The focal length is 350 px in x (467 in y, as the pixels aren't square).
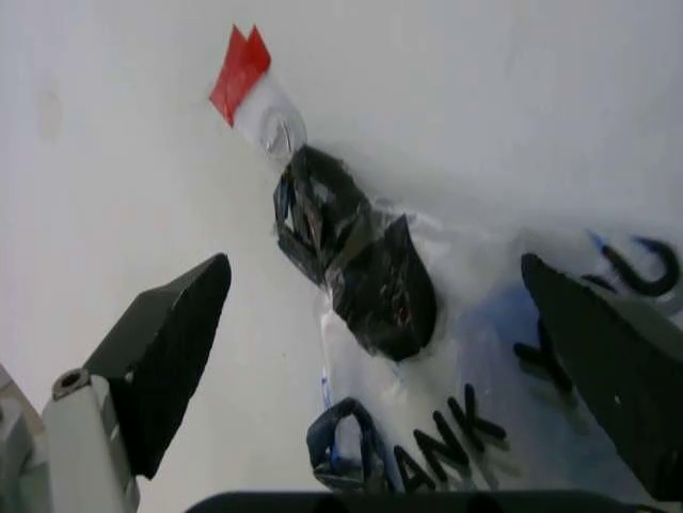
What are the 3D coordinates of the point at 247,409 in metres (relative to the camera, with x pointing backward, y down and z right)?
(-0.373, 0.122, -0.097)

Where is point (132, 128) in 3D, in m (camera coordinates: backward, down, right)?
(-0.317, -0.090, -0.188)

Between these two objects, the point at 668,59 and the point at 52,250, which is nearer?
the point at 668,59

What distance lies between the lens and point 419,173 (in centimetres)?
21.3

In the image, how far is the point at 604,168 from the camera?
171 mm

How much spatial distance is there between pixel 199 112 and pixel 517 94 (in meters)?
0.228

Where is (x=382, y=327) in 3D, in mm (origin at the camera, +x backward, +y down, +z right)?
(-217, 32, 29)

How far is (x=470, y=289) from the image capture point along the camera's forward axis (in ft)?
0.641

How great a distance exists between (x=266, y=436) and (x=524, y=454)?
26.5cm

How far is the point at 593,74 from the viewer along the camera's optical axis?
16.2 centimetres

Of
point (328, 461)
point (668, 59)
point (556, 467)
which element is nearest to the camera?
point (668, 59)

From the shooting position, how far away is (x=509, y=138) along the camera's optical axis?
18.6 cm

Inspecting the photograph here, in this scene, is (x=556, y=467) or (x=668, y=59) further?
(x=556, y=467)

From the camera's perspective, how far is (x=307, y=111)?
0.770ft

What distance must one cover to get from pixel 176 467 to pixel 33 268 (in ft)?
0.967

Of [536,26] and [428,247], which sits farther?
[428,247]

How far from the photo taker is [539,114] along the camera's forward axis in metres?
0.177

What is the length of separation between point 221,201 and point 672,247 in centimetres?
29.4

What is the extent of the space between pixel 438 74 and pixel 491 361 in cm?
12.3

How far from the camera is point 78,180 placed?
14.91 inches

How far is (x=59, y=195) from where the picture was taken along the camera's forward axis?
15.92 inches

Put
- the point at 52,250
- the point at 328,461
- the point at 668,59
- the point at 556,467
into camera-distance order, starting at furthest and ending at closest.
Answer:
the point at 52,250 → the point at 328,461 → the point at 556,467 → the point at 668,59
